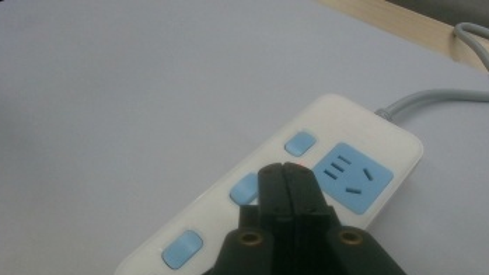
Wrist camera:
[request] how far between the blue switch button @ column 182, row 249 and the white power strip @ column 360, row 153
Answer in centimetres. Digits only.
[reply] 10.5
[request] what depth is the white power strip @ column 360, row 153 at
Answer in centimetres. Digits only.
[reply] 16.6
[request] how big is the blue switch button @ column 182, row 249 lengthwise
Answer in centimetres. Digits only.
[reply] 1.8
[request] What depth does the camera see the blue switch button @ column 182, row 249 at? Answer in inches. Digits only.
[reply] 5.3
